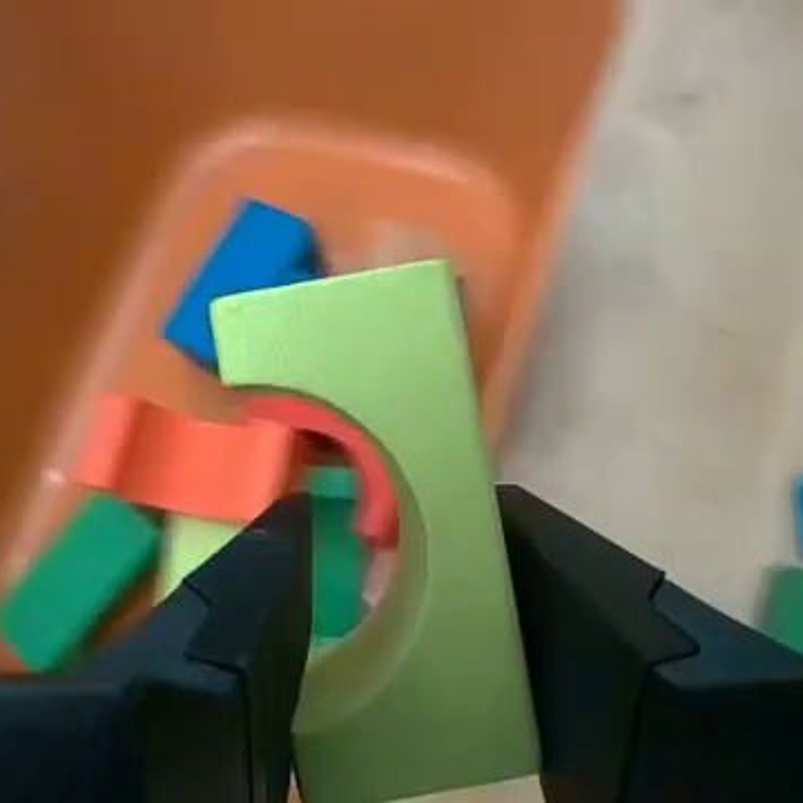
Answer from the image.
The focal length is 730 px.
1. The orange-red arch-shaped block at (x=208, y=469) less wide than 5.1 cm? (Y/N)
Y
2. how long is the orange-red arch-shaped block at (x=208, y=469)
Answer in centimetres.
6.7 cm
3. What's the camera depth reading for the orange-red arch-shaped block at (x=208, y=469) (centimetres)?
22.0 cm
